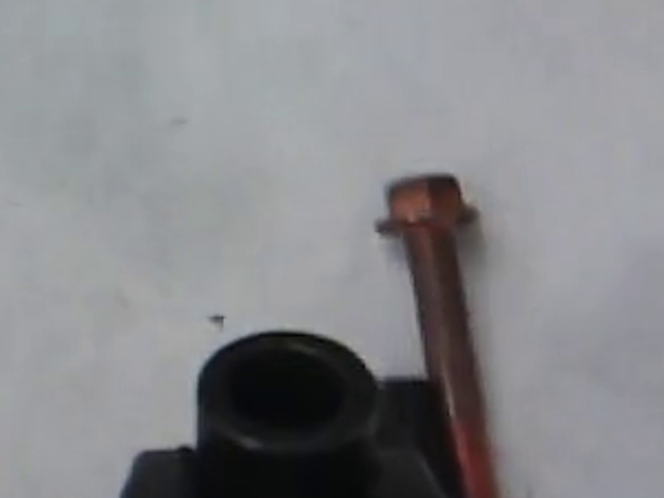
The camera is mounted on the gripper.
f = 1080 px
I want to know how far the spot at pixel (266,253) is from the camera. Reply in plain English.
That's 21.2 cm.

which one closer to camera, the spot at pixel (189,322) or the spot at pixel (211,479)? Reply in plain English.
Looks like the spot at pixel (211,479).

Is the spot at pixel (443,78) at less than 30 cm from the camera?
yes

